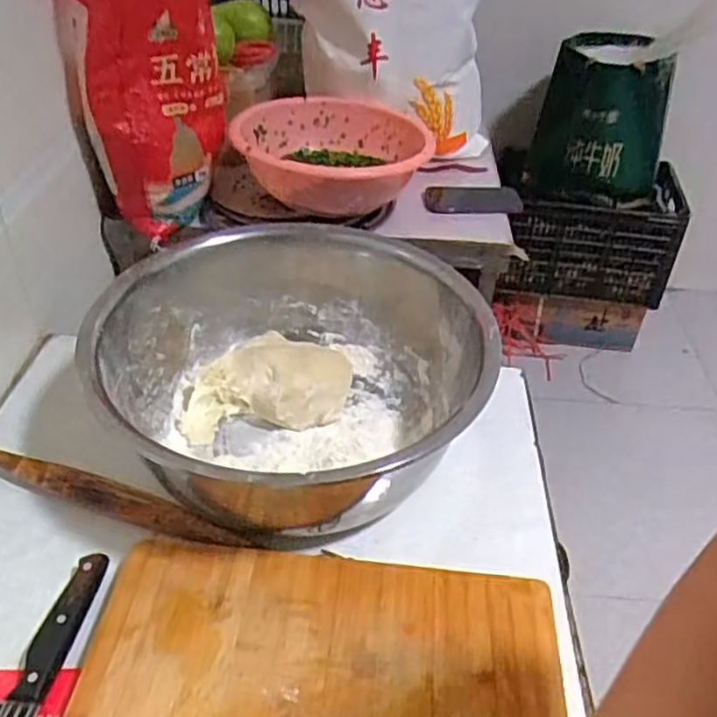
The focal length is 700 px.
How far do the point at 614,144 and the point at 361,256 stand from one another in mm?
1173

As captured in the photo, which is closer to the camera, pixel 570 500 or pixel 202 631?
pixel 202 631

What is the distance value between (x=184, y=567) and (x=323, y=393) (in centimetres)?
23.7

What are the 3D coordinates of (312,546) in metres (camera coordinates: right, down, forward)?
(-0.043, 0.176, 0.649)

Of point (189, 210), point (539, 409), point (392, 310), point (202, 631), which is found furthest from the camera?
point (539, 409)

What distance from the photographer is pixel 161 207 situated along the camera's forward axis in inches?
40.43

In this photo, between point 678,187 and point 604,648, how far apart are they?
1.211 metres

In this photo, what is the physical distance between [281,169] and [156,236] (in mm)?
226

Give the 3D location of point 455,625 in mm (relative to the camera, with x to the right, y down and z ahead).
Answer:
(80, 222, 572)

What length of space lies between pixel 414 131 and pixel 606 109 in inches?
30.40

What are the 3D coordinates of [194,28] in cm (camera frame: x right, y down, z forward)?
(-21.7, -43.6, 93.1)

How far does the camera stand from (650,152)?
1786 mm

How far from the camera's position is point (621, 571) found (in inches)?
57.60

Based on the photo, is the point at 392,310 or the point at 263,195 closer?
the point at 392,310

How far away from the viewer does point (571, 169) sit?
5.946 ft

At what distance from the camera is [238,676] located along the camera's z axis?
20.93 inches

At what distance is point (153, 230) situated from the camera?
103.6 cm

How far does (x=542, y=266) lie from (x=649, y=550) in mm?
807

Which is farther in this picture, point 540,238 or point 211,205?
point 540,238

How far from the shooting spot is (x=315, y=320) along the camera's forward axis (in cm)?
88.2

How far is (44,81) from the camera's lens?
92.8cm

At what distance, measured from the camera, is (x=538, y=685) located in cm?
53.6

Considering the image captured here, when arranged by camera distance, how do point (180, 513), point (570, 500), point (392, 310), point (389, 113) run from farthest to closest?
1. point (570, 500)
2. point (389, 113)
3. point (392, 310)
4. point (180, 513)
